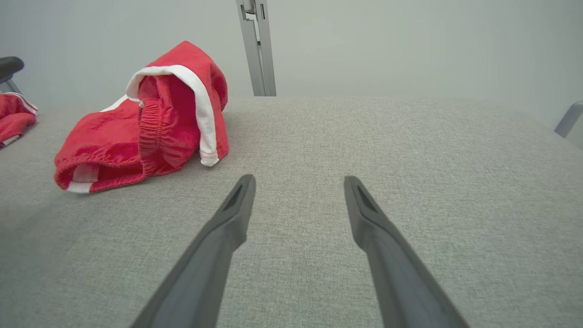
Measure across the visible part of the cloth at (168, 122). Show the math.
Real size ≈ 20.4 cm
Edges: (66, 189), (226, 85)
Size in the image = sqrt((226 - 66)^2 + (189 - 85)^2) = 191 px
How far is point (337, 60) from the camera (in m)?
0.65
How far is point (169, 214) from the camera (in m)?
0.21
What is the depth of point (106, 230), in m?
0.20
